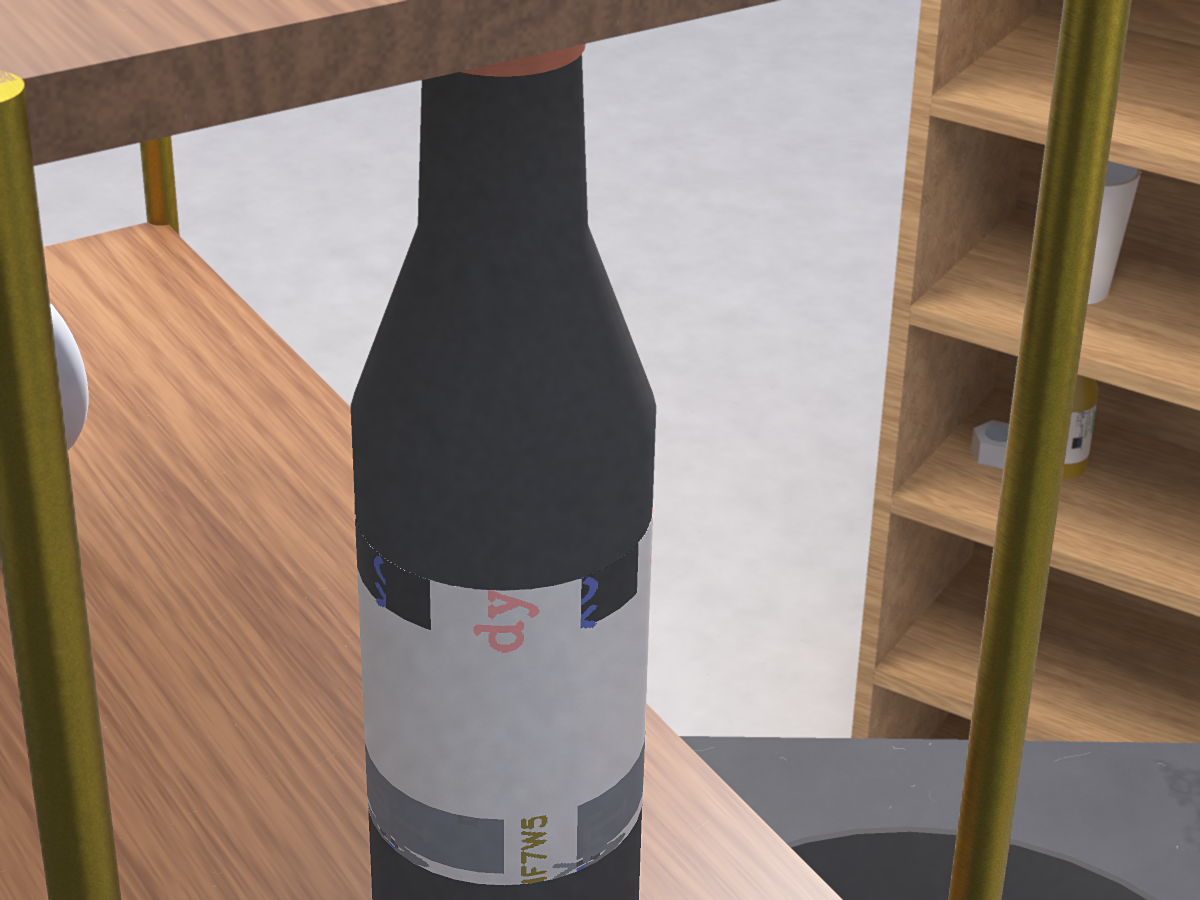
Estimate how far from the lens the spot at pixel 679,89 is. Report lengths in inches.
137.9in.
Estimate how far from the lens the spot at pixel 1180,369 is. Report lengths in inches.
69.2in.
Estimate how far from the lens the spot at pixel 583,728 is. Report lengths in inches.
18.9in.
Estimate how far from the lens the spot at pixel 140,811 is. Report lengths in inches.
22.5in.
